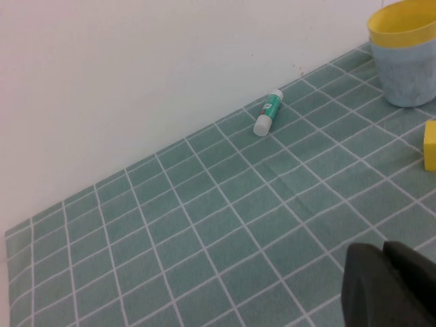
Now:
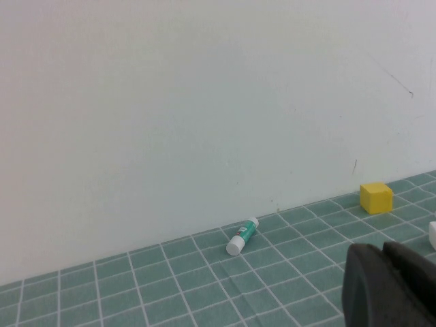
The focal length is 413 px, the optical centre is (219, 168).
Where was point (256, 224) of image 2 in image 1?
[280, 96]
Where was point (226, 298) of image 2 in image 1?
[263, 183]
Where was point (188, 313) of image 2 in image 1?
[228, 205]
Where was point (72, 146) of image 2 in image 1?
[62, 57]
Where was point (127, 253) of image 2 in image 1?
[155, 155]
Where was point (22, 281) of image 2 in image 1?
[62, 202]
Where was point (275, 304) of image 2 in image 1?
[314, 180]
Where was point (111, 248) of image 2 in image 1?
[138, 153]
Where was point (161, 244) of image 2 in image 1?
[186, 139]
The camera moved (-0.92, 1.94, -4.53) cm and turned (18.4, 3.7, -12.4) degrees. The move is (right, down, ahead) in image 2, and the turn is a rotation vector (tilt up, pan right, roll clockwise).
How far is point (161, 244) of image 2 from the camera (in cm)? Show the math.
Match in image 1: (186, 139)
Lens distortion: small
Without the rotation = (186, 139) rotated by (-18.4, -3.7, 12.4) degrees = (150, 263)
Shift in y = 263 - 244 = 19 px
Pixels from centre = 263 - 168 = 95 px
Depth = (focal length * move down - pixels from centre * move ahead) / shift = (413 * 1.94 - 95 * (-4.53)) / 19 = (801.22 - (-430.35)) / 19 = 1231.57 / 19 = 64.8 cm
